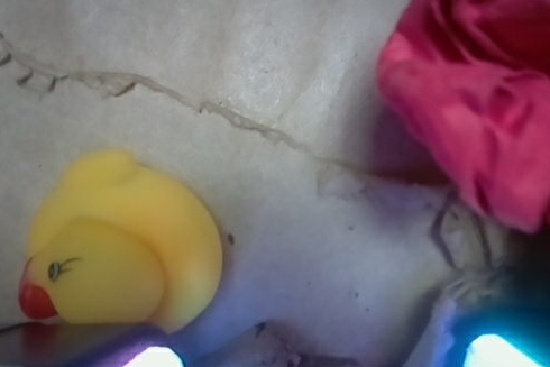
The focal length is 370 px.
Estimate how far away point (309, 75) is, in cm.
6.8
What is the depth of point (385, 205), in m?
0.07
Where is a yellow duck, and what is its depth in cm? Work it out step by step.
Position in the image: (125, 247)
Edges: (30, 230), (221, 248)
Apparent size = √((221 − 30)² + (248 − 230)²) = 192 px
Real size ≈ 3.3 cm
Depth = focal length × real size ÷ apparent size = 370 × 3.3 ÷ 192 = 6.4 cm
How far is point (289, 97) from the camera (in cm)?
6.7
